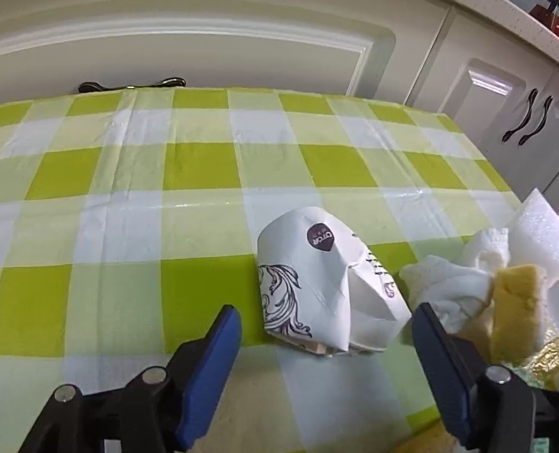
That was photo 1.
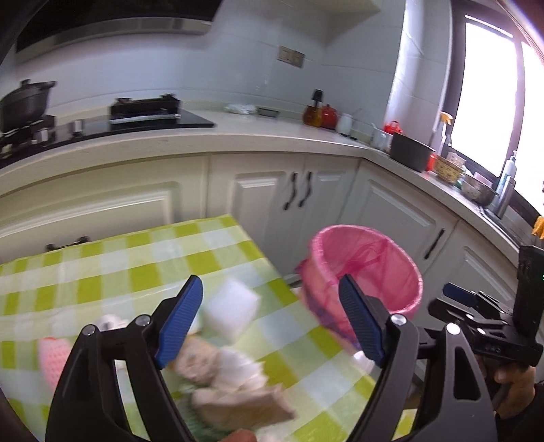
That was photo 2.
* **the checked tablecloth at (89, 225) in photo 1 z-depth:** 7.5 inches
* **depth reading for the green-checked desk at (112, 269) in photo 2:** 11.6 inches
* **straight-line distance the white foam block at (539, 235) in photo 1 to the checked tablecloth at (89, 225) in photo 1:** 11.5 inches
